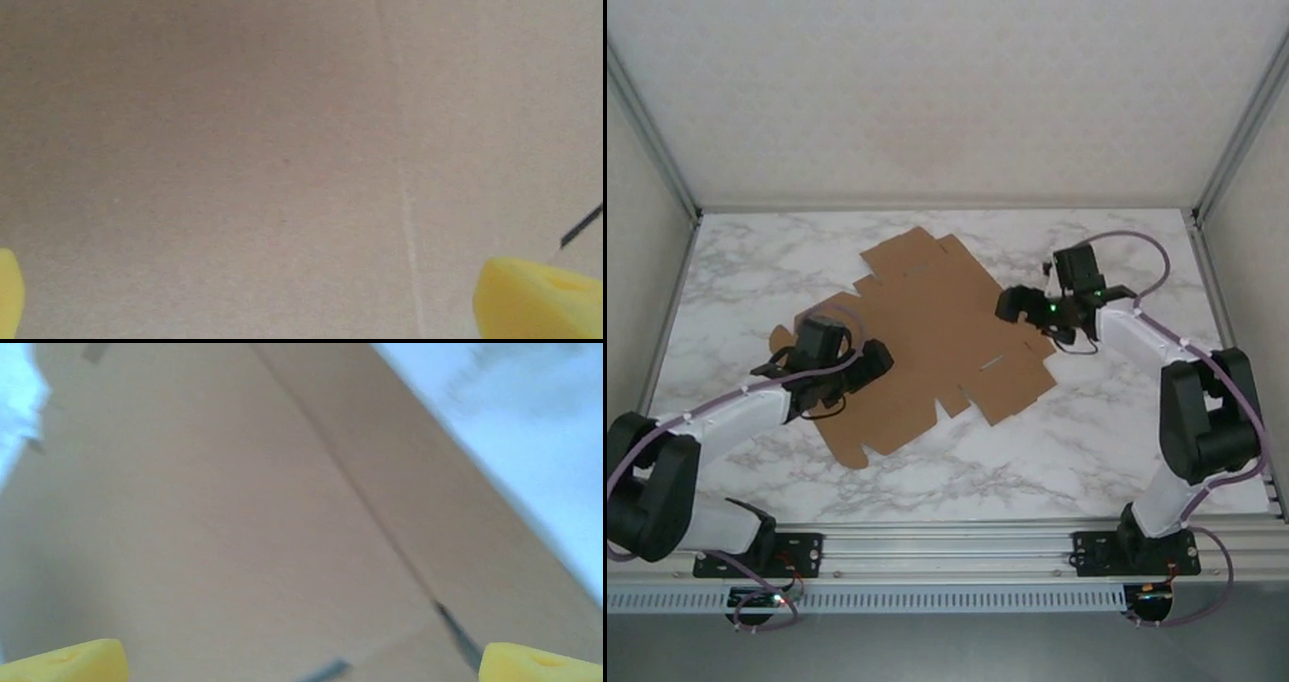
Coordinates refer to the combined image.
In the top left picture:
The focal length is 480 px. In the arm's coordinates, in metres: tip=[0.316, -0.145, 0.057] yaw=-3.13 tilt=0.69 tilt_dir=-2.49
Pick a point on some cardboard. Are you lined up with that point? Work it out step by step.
Cardboard: pixel (221, 83)
Where the gripper would land if lowered vertically: (160, 218)
Gap right in the picture ≈ 0.018 m
Gap up in the picture ≈ 0.037 m
Picture right, in the arm's axes = (cos(yaw), sin(yaw)) = (cos(-3.13), sin(-3.13)) = (-1.000, -0.012)
Picture up, in the arm's axes = (-sin(yaw), cos(yaw)) = (0.012, -1.000)
Move = gap right * picture right + gap up * picture up = 0.018 * (-1.000, -0.012) + 0.037 * (0.012, -1.000) = (-0.018, -0.037) m
Target = tip + move = (0.316, -0.145) + (-0.018, -0.037) = (0.298, -0.182) m
Length of the move = sqrt((-0.018)^2 + (-0.037)^2) = 0.041 m
Lined up (within 0.02 m)? 0.041 >= 0.02, so no
